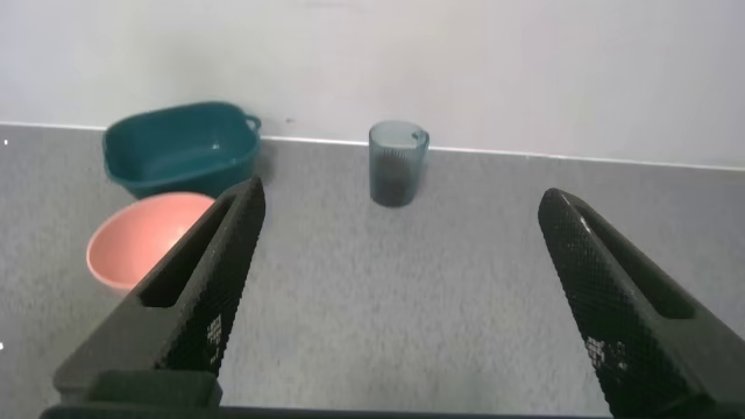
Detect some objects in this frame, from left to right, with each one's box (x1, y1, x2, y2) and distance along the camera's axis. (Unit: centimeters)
pink bowl: [86, 192, 214, 291]; 45.7 cm
teal plastic basin: [104, 102, 261, 198]; 66.0 cm
blue ribbed cup: [369, 121, 430, 207]; 51.7 cm

